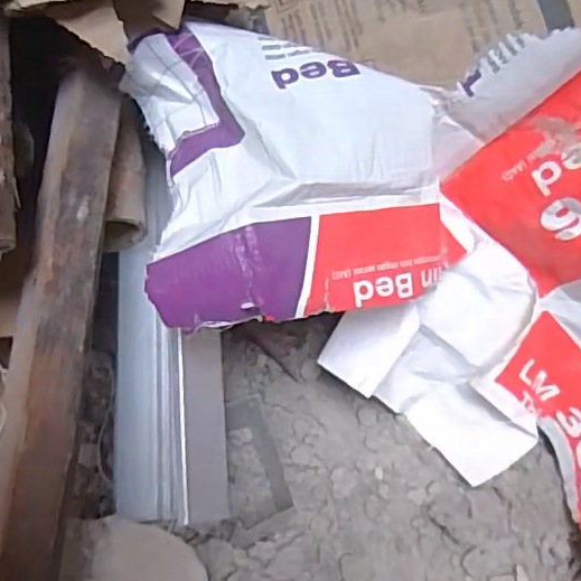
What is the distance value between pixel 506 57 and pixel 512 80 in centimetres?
1.4

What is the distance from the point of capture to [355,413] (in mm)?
481

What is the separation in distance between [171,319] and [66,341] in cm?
5.2

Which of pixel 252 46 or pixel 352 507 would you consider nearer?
pixel 252 46

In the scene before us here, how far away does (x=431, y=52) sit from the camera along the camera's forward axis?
42.9cm

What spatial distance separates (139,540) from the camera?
1.233 ft

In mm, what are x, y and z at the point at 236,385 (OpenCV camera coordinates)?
(-40, 69, 482)

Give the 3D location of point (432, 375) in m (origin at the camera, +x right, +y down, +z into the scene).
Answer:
(0.103, 0.061, 0.472)

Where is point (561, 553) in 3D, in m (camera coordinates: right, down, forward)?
(0.183, 0.177, 0.455)

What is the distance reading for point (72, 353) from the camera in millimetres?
318

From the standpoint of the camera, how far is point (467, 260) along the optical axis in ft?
1.42

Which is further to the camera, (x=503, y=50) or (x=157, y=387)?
(x=157, y=387)

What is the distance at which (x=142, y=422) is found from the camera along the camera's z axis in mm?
446

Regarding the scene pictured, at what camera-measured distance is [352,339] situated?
412 millimetres

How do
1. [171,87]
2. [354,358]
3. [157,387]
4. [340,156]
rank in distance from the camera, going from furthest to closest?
[157,387] > [354,358] > [171,87] > [340,156]

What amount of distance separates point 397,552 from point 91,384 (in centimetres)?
24.1

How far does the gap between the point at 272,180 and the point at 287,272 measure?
0.164ft

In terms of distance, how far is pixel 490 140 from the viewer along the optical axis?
1.296ft

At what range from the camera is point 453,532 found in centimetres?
43.7

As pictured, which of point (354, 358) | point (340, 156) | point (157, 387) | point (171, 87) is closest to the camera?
point (340, 156)

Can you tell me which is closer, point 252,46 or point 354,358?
point 252,46

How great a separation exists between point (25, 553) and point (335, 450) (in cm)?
24.2

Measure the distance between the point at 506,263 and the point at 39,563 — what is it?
319 mm
